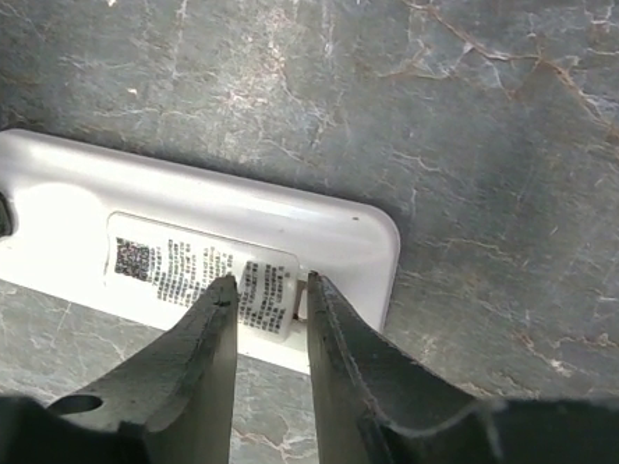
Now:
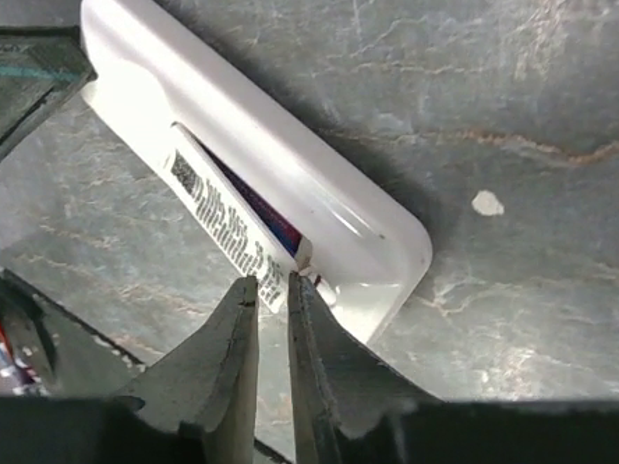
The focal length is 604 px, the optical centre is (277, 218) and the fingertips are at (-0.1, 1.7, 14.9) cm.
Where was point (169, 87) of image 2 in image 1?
[103, 189]
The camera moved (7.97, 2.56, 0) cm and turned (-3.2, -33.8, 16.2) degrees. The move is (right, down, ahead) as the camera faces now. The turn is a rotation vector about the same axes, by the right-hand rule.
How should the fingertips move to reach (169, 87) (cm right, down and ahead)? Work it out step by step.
In image 1: (103, 189)
Lens distortion: small
With the camera's turn undone = (103, 189) rotated by (3.2, 33.8, -16.2) degrees = (459, 153)
Disparity in x = 459 − 169 = 290 px
Pixels from centre = 459 − 277 = 182 px
Depth = (focal length × move right − pixels from centre × move ahead) / disparity = (604 × 7.97 − 182 × 0) / 290 = (4813.88 − 0) / 290 = 4813.88 / 290 = 16.6 cm
Right of the camera = (x − centre x) × depth / focal length = (169 − 277) × 16.6 / 604 = -3.0 cm
Down from the camera = (y − centre y) × depth / focal length = (87 − 218) × 16.6 / 604 = -3.6 cm
Offset = (right, down, depth) − fingertips = (-3.0, -3.6, 16.6) − (-0.1, 1.7, 14.9) = (-2.9, -5.3, 1.7) cm
Between the fingers? no
